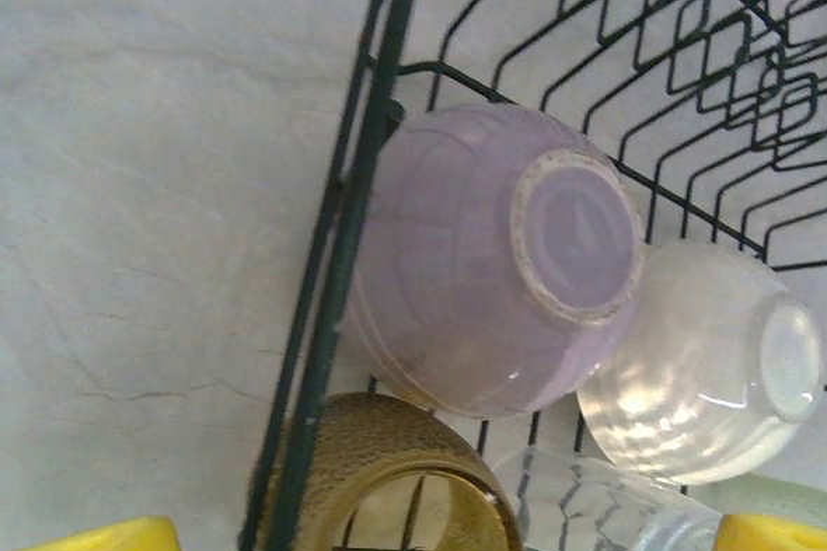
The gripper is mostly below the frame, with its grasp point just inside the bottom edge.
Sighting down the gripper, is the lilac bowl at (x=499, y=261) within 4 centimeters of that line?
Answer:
yes
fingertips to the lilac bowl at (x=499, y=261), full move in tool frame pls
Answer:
right by 1.6 centimeters, up by 2.5 centimeters and forward by 7.7 centimeters
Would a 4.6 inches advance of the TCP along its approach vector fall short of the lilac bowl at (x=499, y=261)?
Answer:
no
